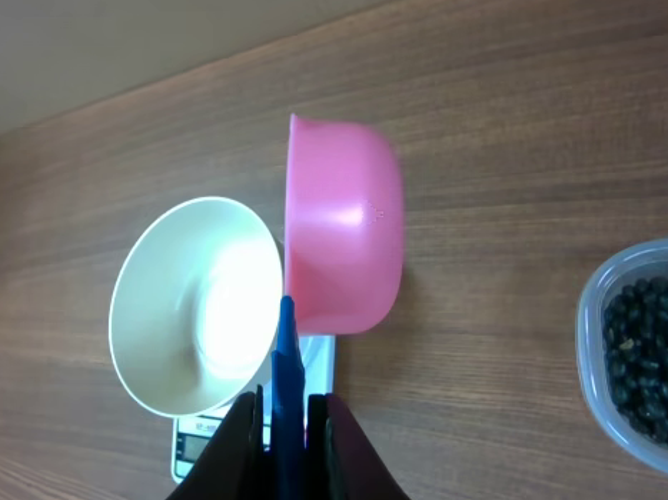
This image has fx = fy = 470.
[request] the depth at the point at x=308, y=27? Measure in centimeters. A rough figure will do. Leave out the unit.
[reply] 51
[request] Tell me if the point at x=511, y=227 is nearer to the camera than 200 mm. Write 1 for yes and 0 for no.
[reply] 0
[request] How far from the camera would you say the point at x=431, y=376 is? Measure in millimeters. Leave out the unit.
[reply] 354
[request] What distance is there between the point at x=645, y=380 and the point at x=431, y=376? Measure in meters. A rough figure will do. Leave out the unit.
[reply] 0.14
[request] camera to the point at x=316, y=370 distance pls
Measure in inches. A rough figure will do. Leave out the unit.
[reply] 14
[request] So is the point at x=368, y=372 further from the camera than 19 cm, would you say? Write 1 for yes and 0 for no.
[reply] 1
